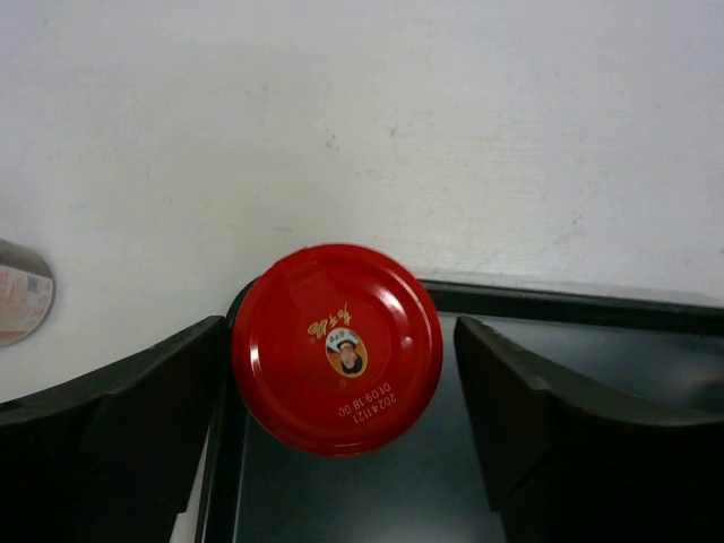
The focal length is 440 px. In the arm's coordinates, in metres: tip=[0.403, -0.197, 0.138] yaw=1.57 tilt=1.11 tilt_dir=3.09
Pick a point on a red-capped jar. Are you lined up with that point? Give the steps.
Red-capped jar: pixel (337, 338)
Where the gripper would land if it went straight down: (339, 326)
Offset right in the picture ≈ -0.001 m
Offset up in the picture ≈ -0.005 m
Picture right, in the arm's axes = (cos(yaw), sin(yaw)) = (cos(1.57), sin(1.57)) = (0.001, 1.000)
Picture up, in the arm's axes = (-sin(yaw), cos(yaw)) = (-1.000, 0.001)
Move = offset right * picture right + offset up * picture up = -0.001 * (0.001, 1.000) + (-0.005) * (-1.000, 0.001) = (0.005, -0.001) m
Goal = tip + move = (0.403, -0.197) + (0.005, -0.001) = (0.408, -0.198) m
Length of the move = sqrt(0.005^2 + (-0.001)^2) = 0.005 m
Lined up (within 0.02 m)? 0.005 < 0.02, so yes
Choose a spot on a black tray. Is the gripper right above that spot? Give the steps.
Black tray: pixel (415, 491)
Where the gripper would land if it went straight down: (339, 326)
Offset right in the picture ≈ 0.051 m
Offset up in the picture ≈ -0.082 m
Picture right, in the arm's axes = (cos(yaw), sin(yaw)) = (cos(1.57), sin(1.57)) = (0.001, 1.000)
Picture up, in the arm's axes = (-sin(yaw), cos(yaw)) = (-1.000, 0.001)
Move = offset right * picture right + offset up * picture up = 0.051 * (0.001, 1.000) + (-0.082) * (-1.000, 0.001) = (0.082, 0.051) m
Goal = tip + move = (0.403, -0.197) + (0.082, 0.051) = (0.485, -0.146) m
Length of the move = sqrt(0.082^2 + 0.051^2) = 0.097 m
Lined up (within 0.02 m)? 0.097 >= 0.02, so no
